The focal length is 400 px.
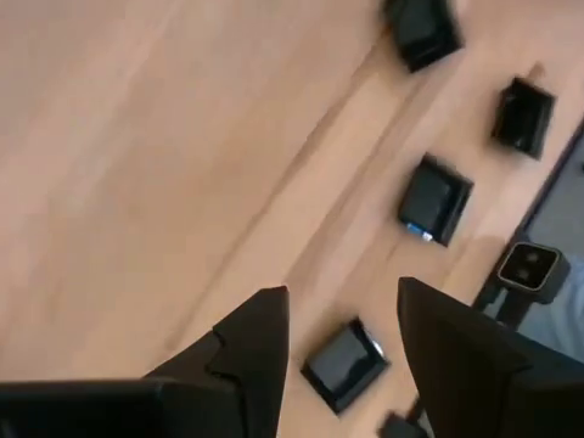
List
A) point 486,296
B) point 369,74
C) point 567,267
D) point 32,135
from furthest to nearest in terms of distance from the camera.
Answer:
point 486,296, point 567,267, point 369,74, point 32,135

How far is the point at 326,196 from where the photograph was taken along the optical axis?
305 millimetres

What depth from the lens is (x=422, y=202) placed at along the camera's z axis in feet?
1.088

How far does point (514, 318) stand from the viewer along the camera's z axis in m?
0.364

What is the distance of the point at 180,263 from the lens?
0.270 m

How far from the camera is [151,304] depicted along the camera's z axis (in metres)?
0.266

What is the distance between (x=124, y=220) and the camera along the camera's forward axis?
25.3 centimetres

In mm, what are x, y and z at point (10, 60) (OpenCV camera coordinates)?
(-155, -88, 221)

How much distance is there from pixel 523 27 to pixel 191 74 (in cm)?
31.5

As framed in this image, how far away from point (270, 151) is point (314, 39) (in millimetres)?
88

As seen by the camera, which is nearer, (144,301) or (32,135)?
(32,135)

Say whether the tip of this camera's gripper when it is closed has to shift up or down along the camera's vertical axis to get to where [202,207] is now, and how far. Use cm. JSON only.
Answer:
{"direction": "up", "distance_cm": 2.8}

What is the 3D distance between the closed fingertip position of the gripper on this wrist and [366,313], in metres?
0.238

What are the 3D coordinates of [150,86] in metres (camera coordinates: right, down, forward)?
(-0.089, -0.083, 0.249)

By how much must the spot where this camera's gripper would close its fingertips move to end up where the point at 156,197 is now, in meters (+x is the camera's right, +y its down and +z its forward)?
(-0.101, -0.034, 0.149)

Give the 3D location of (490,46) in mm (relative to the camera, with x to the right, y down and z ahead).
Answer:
(180, -156, 350)

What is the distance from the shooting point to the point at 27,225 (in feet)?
0.764

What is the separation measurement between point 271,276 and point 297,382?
0.093 metres

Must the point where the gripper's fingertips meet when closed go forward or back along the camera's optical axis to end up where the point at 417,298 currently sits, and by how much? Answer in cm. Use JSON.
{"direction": "back", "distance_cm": 2.0}

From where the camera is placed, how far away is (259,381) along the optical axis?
6.9 centimetres

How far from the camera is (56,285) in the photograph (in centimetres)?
24.2

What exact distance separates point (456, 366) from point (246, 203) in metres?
0.223

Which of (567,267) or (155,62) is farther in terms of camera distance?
(567,267)

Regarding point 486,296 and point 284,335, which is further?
point 486,296

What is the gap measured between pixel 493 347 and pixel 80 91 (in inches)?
9.92

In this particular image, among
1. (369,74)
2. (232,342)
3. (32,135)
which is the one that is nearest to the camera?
(232,342)

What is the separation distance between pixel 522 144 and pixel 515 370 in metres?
0.360
